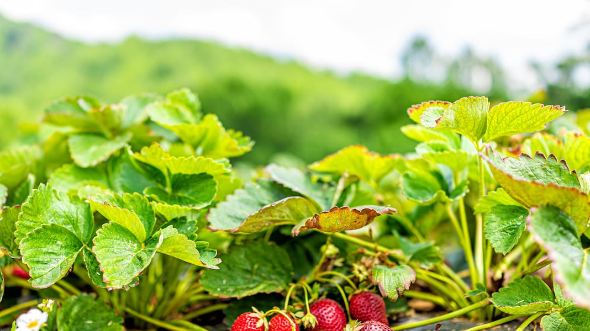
1. Does the gap between the lens and the green stem seen at (x=442, y=316) exceed 0.8 m? (Y/N)
N
2. How much depth separates point (x=228, y=268) from point (x=95, y=125)? Use m. Round it. Just the number.
0.06
3. Checking: how far is point (x=257, y=268) from my camera right now? Use m. Round it. Just the number.
0.42
4. Is the separation between point (x=241, y=202) and the camera under 0.5 m? (Y/N)
Y
5. Measure the green stem seen at (x=442, y=316) to point (x=228, y=268), straight line. Use m. Round it. Just the number.
0.15
6. Distance, point (x=241, y=202) to point (x=257, y=268)? Use m. Round it. Just the number.
0.05
